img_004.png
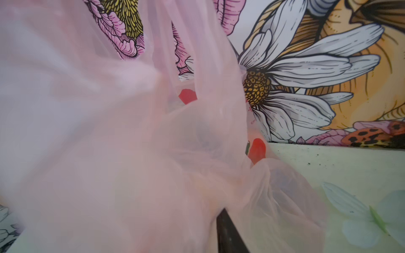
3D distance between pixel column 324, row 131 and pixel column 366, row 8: 0.19 m.
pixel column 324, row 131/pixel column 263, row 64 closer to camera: Pixel column 263, row 64.
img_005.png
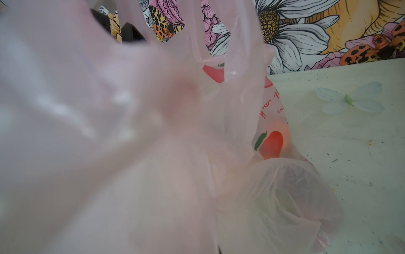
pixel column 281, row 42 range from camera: 0.38 m.
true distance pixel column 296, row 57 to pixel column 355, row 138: 0.25 m.
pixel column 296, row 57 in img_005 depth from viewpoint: 0.40 m.
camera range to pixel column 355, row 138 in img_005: 0.26 m.
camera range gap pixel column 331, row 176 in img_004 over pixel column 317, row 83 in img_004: 0.03 m.
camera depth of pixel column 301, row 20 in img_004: 0.17 m.
